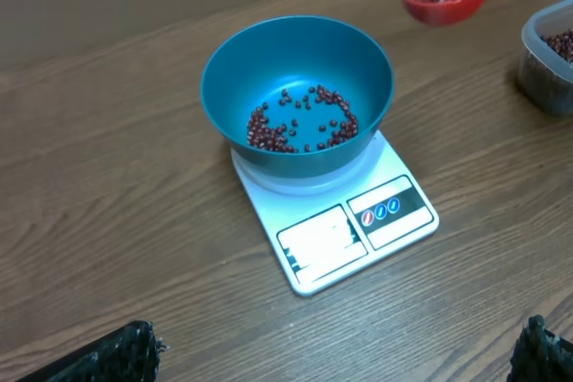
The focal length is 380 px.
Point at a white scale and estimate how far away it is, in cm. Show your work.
Position in the image: (341, 217)
Endpoints: (264, 226), (400, 161)
Apparent size = √((400 − 264)² + (226 − 161)²) = 151 px
Actual size ≈ 15.0 cm
Depth = focal length × actual size ÷ apparent size = 380 × 15.0 ÷ 151 = 37.7 cm
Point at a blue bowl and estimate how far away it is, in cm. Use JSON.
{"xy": [295, 52], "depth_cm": 38.9}
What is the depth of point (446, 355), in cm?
31.6
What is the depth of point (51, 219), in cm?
37.8
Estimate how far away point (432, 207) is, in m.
0.385
